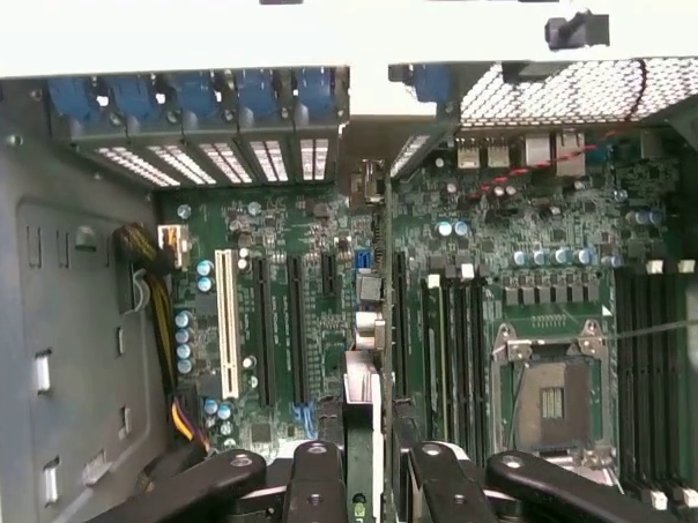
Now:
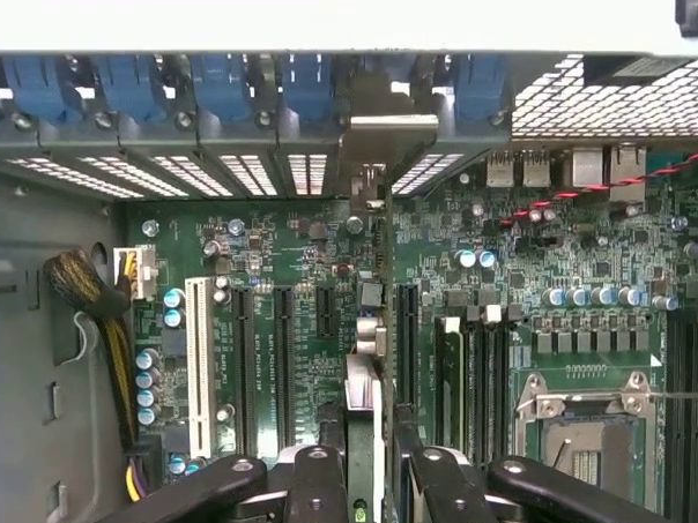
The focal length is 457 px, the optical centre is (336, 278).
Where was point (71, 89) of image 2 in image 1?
[153, 95]
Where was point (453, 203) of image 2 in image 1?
[432, 184]
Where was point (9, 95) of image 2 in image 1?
[106, 102]
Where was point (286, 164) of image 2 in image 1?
[298, 149]
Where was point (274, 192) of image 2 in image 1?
[285, 177]
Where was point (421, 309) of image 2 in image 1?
[408, 272]
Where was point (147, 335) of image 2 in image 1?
[183, 300]
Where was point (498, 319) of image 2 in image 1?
[472, 276]
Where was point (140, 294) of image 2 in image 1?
[179, 263]
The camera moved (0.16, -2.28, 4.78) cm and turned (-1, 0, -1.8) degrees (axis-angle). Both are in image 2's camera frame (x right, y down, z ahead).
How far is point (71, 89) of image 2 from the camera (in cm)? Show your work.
Same point in image 1: (153, 95)
Lens distortion: small
With the camera's turn undone = (153, 95) rotated by (1, 0, 1.8) degrees = (158, 80)
Disparity in x = 158 - 71 = 87 px
Pixels from centre = 158 - 336 = -178 px
Depth = (focal length * move right - pixels from centre * move ahead) / disparity = (457 * 0.16 - (-178) * 4.78) / 87 = (73.12 - (-850.84)) / 87 = 923.96 / 87 = 10.6 cm
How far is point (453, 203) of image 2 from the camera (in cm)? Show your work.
Same point in image 1: (432, 184)
Lens distortion: small
With the camera's turn undone = (432, 184) rotated by (1, 0, 1.8) degrees = (435, 179)
Disparity in y = 179 - 203 = -24 px
Pixels from centre = 179 - 278 = -99 px
Depth = (focal length * move down - pixels from centre * move ahead) / disparity = (457 * (-2.28) - (-99) * 4.78) / (-24) = (-1041.96 - (-473.22)) / (-24) = -568.74 / (-24) = 23.7 cm
